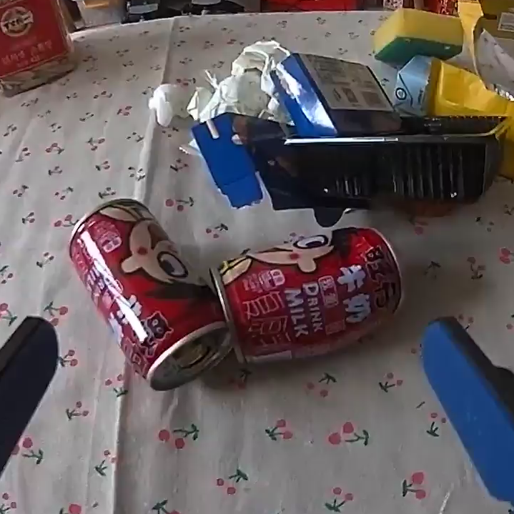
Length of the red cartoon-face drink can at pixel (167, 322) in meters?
0.094 m

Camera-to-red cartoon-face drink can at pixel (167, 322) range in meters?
0.172 m

